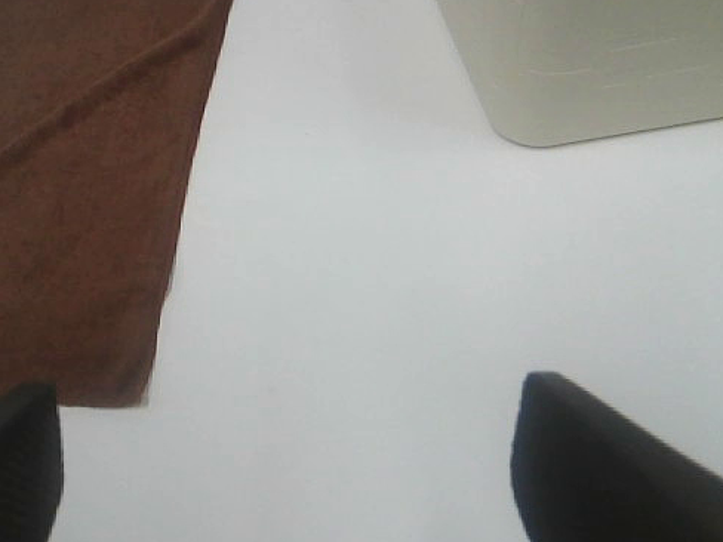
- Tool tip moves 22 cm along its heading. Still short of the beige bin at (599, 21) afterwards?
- yes
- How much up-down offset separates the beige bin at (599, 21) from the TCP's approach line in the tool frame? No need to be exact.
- In tool coordinates, the vertical delta from the gripper's pointing axis to the beige bin at (599, 21) is 4 cm up.
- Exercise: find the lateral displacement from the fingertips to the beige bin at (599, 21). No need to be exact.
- The TCP must translate sideways to align with the beige bin at (599, 21), by 17 cm to the right.
